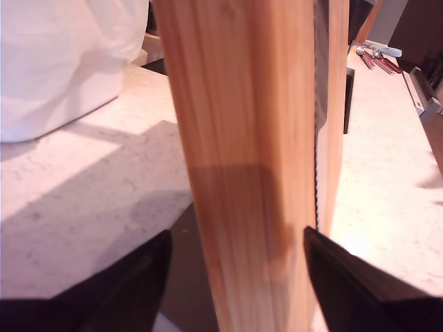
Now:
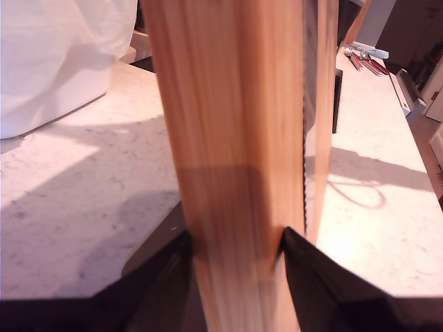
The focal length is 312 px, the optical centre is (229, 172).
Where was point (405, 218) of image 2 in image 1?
[417, 220]
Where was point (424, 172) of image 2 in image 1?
[438, 173]
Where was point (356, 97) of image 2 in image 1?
[368, 96]
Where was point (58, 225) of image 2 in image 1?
[72, 226]
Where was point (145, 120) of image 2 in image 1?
[156, 122]
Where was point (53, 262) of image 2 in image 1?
[67, 262]
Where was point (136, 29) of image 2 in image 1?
[147, 32]
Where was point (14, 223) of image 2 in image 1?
[30, 224]
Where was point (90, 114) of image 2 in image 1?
[103, 117]
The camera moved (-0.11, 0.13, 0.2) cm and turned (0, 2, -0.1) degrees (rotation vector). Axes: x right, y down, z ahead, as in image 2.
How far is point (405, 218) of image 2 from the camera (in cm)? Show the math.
Match in image 1: (417, 220)
Lens distortion: small
With the camera's turn undone = (417, 220) rotated by (0, -2, 0.1) degrees = (402, 219)
Parallax in x = 402 - 405 = -3 px, too small to triangulate
Estimated depth ~ 33.2 cm
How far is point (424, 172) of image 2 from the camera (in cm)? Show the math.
Match in image 1: (438, 173)
Lens distortion: small
With the camera's turn undone = (438, 173) rotated by (0, -2, 0.1) degrees = (423, 173)
Parallax in x = 423 - 424 = -1 px, too small to triangulate
Estimated depth ~ 43.1 cm
